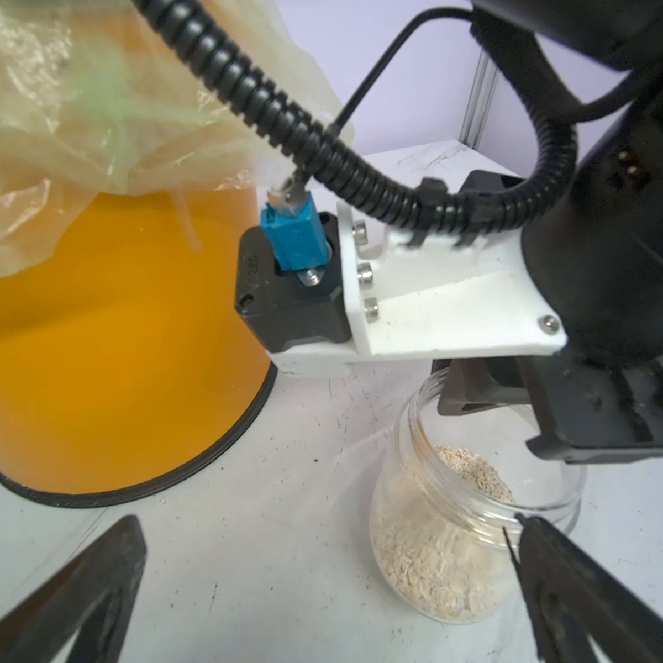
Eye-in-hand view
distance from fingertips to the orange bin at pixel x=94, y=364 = 141 mm
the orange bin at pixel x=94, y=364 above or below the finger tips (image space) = above
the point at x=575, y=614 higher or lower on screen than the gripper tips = lower
